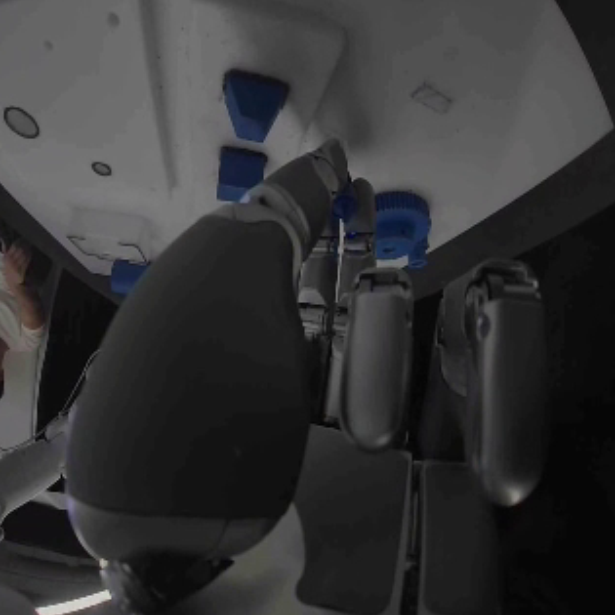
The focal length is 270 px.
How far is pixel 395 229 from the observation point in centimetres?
17.1

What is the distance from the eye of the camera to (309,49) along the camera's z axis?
72mm

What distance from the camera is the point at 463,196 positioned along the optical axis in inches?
6.36

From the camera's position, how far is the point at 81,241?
172 mm

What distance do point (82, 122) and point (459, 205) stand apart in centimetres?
23.4

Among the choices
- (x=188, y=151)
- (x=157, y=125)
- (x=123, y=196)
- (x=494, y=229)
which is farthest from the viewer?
(x=494, y=229)

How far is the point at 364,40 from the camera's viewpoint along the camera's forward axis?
0.250ft

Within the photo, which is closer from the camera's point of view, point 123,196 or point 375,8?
point 375,8

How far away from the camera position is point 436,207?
0.177 metres

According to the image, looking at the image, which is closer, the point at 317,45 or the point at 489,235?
the point at 317,45

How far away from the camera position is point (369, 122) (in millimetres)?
111

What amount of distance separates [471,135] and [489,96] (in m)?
0.023

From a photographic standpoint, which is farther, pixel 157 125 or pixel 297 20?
pixel 157 125

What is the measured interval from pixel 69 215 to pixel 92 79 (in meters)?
0.170

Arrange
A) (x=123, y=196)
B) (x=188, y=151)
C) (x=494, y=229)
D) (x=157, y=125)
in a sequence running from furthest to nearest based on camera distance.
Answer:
(x=494, y=229)
(x=123, y=196)
(x=188, y=151)
(x=157, y=125)

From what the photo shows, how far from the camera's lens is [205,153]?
0.115m

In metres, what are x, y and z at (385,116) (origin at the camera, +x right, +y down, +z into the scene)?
(0.038, -0.069, 0.108)

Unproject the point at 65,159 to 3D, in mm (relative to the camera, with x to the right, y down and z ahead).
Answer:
(-138, -65, 103)

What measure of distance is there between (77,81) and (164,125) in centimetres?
4.6

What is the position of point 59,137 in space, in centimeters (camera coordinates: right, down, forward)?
(-12.8, -6.8, 8.8)

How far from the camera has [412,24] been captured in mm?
69

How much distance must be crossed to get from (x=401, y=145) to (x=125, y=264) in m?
0.292
